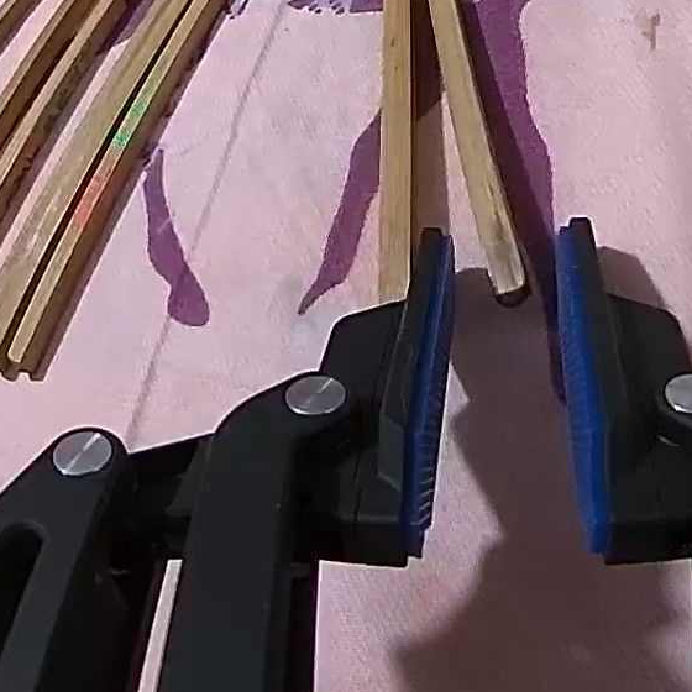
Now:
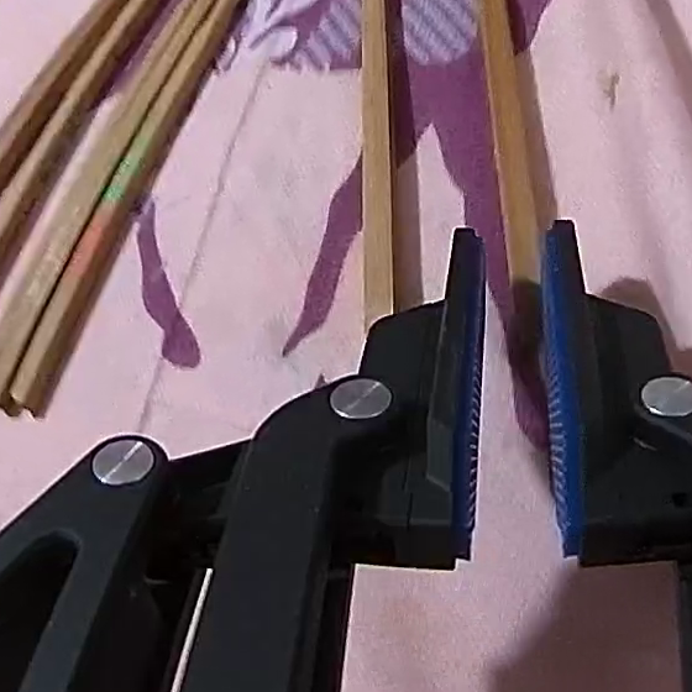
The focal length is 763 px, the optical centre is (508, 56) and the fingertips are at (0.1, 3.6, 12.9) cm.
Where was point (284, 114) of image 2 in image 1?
[303, 57]
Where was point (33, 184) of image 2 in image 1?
[37, 132]
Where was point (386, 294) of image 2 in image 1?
[403, 254]
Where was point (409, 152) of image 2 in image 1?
[433, 102]
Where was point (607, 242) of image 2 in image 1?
[650, 194]
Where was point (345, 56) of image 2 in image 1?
out of view
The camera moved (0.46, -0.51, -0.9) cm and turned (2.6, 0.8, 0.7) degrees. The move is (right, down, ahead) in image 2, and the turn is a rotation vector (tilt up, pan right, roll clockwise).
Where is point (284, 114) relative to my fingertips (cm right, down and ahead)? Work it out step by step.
Match in image 1: (303, 57)
Lens distortion: small
With the camera's turn undone = (303, 57) rotated by (-2.6, -0.8, -0.7) degrees = (292, 94)
Disparity in y = 94 − 114 = -20 px
Pixels from centre = 94 − 56 = 38 px
Depth = (focal length × move down − pixels from centre × move ahead) ÷ disparity = (763 × (-0.51) − 38 × (-0.9)) ÷ (-20) = (-389.13 − (-34.2)) ÷ (-20) = -354.93 ÷ (-20) = 17.7 cm
Right of the camera ≈ -5.4 cm
Down from the camera ≈ 1.4 cm
From the fingertips = (right, down, depth) − fingertips = (-5.4, 1.4, 17.7) − (0.1, 3.6, 12.9) = (-5.5, -2.2, 4.8) cm
Would the fingertips close on that exact spot? no
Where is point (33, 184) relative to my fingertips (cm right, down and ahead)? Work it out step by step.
Match in image 1: (37, 132)
Lens distortion: too large to triangulate
Depth by eye ≈ 17.4 cm
Right of the camera ≈ -12.8 cm
Down from the camera ≈ 3.4 cm
From the fingertips = (right, down, depth) − fingertips = (-12.8, 3.4, 17.4) − (0.1, 3.6, 12.9) = (-12.9, -0.2, 4.5) cm
Would the fingertips close on that exact spot? no
